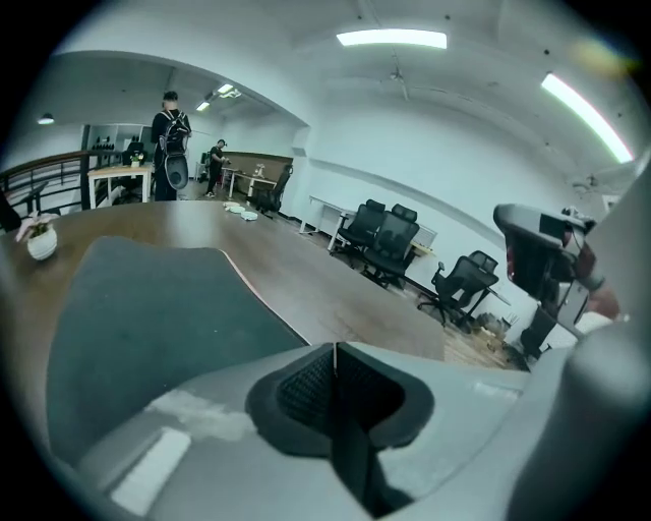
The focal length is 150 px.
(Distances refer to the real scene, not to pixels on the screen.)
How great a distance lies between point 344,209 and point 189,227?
2159 mm

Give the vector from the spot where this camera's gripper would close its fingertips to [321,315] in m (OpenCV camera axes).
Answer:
(-0.016, 0.015, 0.083)

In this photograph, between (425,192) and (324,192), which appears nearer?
(425,192)

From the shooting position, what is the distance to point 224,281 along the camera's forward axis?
0.177 m

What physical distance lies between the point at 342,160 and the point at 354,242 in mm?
1597

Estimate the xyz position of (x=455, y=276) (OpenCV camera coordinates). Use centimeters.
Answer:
(141.2, 14.2, 142.0)

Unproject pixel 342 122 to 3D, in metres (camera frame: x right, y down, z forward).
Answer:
(0.250, -2.542, 2.178)

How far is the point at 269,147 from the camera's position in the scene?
3121 millimetres

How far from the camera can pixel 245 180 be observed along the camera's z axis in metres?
3.980

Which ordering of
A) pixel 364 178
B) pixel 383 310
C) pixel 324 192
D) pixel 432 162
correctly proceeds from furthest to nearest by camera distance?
pixel 324 192 → pixel 364 178 → pixel 432 162 → pixel 383 310

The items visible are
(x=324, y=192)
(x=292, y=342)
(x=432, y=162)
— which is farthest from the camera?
(x=324, y=192)

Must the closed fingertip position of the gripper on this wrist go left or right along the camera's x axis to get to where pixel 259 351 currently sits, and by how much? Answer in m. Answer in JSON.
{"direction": "left", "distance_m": 0.072}

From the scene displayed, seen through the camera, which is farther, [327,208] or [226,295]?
[327,208]

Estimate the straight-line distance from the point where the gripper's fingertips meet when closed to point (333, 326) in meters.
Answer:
0.078

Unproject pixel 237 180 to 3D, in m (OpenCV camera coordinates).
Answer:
(-2.936, -2.684, 4.174)

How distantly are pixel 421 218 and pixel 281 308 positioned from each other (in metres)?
2.508

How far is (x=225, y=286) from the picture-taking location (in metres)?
0.172

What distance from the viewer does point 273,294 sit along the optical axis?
196 mm

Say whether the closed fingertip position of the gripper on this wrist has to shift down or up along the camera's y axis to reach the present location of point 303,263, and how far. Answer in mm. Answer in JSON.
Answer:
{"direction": "up", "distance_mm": 54}

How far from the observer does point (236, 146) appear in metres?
3.629

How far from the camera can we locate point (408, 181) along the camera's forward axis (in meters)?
1.978

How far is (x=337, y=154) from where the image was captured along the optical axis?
2.410 m

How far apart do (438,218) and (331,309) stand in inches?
97.49

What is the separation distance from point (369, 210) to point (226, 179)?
15.243 feet

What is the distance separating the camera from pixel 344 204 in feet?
8.858

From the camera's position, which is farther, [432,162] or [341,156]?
[341,156]

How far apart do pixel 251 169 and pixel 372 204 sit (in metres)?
3.543
